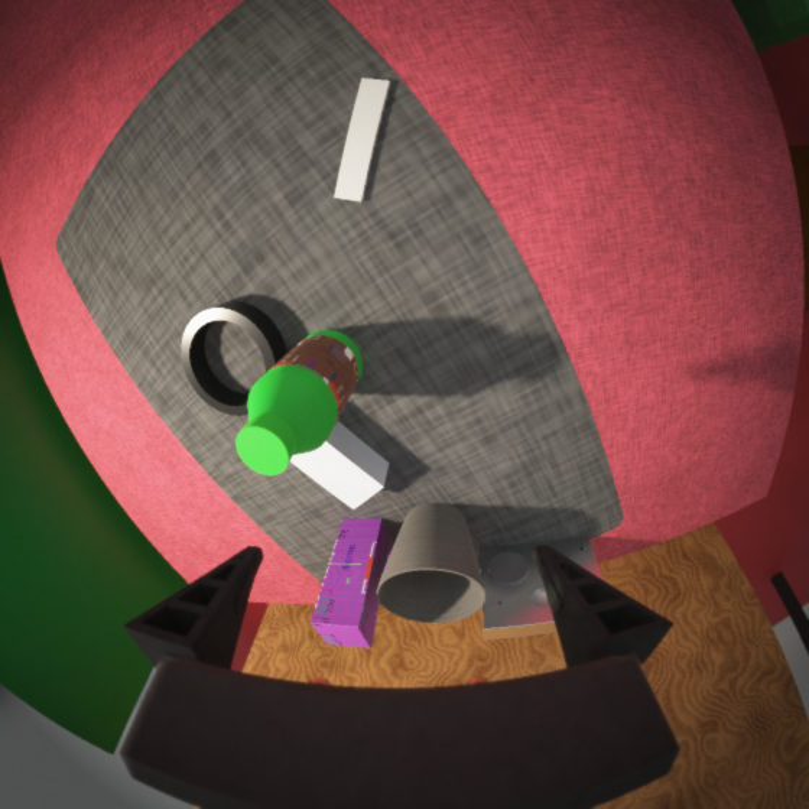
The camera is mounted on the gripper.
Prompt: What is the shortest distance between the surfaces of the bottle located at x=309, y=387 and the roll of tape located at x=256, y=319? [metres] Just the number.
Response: 0.01

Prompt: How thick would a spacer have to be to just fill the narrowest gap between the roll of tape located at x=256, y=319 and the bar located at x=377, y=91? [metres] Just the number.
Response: 0.11

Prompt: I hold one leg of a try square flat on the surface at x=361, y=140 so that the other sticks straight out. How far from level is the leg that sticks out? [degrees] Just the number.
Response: 90

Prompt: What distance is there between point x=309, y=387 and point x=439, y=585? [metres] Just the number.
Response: 0.25

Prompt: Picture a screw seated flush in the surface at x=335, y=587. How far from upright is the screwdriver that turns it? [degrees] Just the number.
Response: 90

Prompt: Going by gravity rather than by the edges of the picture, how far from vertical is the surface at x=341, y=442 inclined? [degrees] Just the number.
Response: 1

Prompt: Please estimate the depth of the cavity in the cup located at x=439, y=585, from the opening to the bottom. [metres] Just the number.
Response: 0.08

